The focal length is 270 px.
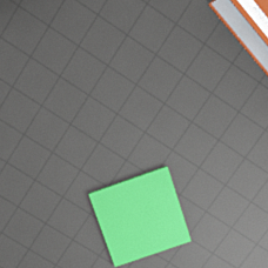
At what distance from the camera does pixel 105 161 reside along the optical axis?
9.79 inches

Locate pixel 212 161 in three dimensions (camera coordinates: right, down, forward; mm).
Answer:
(69, 26, 271)

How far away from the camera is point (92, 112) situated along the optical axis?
243 mm

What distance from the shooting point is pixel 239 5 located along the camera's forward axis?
0.787ft

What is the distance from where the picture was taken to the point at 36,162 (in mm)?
234

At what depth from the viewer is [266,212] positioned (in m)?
0.29

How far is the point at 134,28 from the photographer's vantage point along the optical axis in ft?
0.81

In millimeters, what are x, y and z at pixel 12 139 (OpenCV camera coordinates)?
(-109, 4, 228)

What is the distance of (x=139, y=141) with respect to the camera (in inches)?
10.03

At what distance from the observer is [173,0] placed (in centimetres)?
25.3

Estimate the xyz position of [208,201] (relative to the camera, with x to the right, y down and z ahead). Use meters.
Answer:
(0.067, 0.064, 0.273)

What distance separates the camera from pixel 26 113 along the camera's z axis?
23.0 centimetres
